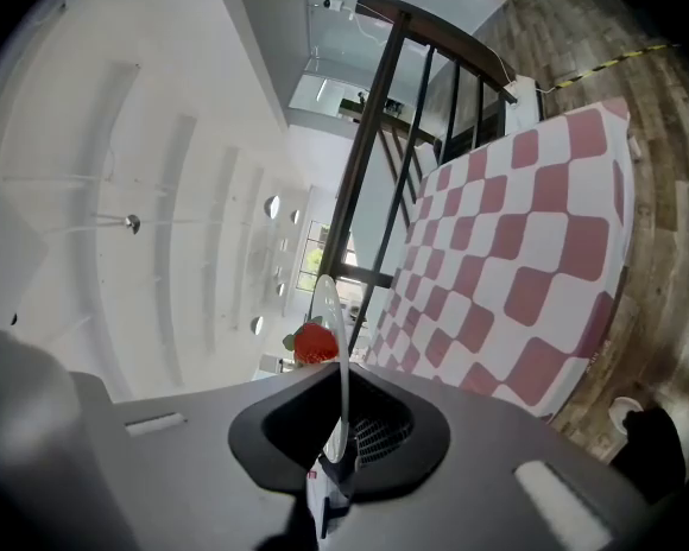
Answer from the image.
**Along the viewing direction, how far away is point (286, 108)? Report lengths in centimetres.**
241.0 centimetres

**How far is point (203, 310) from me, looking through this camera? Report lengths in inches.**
145.7 inches

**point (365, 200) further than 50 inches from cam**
yes

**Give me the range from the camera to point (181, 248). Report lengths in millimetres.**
2632 millimetres

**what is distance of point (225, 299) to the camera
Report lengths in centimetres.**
440.0 centimetres

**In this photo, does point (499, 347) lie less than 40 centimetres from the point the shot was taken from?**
yes

